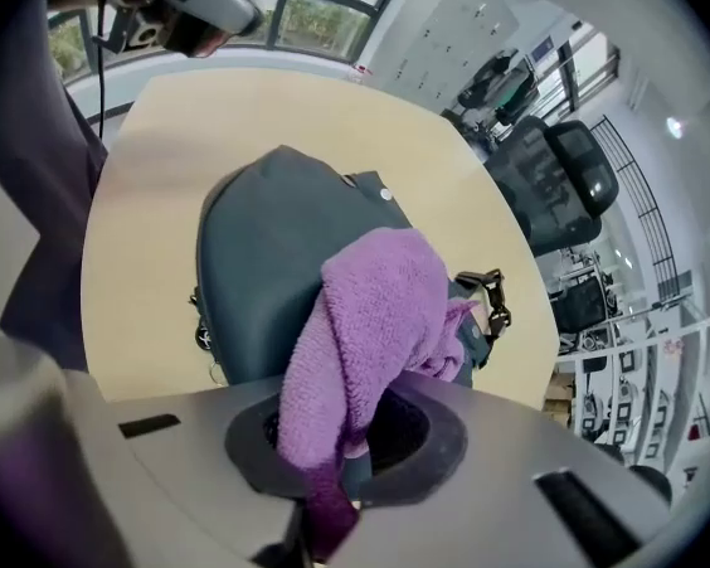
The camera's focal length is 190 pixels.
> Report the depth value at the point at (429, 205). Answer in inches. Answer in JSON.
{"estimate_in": 12.5}
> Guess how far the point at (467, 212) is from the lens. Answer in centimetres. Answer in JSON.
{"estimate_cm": 38.2}
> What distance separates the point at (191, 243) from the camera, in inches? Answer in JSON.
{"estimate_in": 6.1}
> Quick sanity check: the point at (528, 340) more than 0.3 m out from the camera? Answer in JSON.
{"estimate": true}
